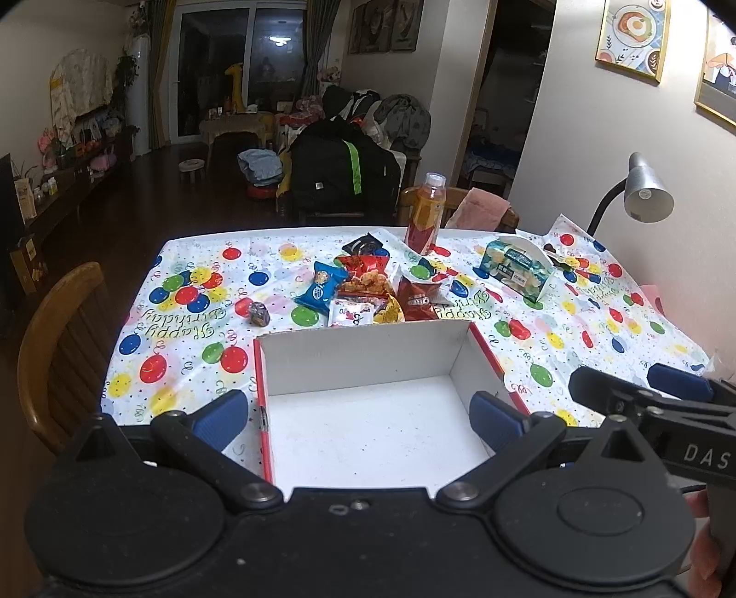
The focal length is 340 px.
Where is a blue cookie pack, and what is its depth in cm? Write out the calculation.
Pixel: (328, 277)
Edge pixels: (311, 307), (332, 267)
Size in pixels = √((332 - 311)² + (307 - 267)²) = 45 px
Actual size ≈ 7.9 cm
Distance = focal length × actual size / size in pixels = 340 × 7.9 / 45 = 59.7 cm
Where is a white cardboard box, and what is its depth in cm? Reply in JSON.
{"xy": [361, 405], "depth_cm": 44.3}
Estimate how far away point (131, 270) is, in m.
1.70
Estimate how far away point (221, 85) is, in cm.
370.8
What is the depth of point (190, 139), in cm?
403.8
